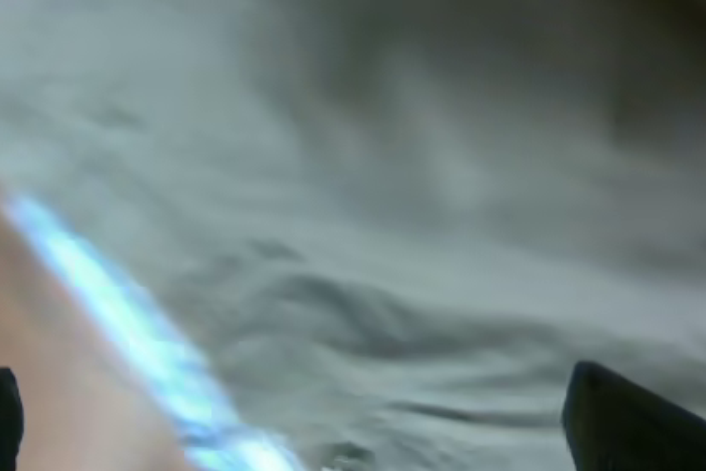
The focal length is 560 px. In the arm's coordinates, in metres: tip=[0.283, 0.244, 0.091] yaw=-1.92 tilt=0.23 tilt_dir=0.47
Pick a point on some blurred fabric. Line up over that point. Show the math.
Blurred fabric: pixel (430, 212)
Where the gripper would land: (339, 232)
Offset right in the picture ≈ 0.030 m
Offset up in the picture ≈ 0.009 m
Picture right, in the arm's axes = (cos(yaw), sin(yaw)) = (cos(-1.92), sin(-1.92)) = (-0.342, -0.940)
Picture up, in the arm's axes = (-sin(yaw), cos(yaw)) = (0.940, -0.342)
Move = offset right · picture right + offset up · picture up = 0.030 · (-0.342, -0.940) + 0.009 · (0.940, -0.342) = (-0.002, -0.031) m
New position = tip + move = (0.283, 0.244) + (-0.002, -0.031) = (0.281, 0.213) m
Distance to move = √((-0.002)² + (-0.031)²) = 0.031 m
Already lined up (within 0.02 m)? 0.031 ≥ 0.02, so no
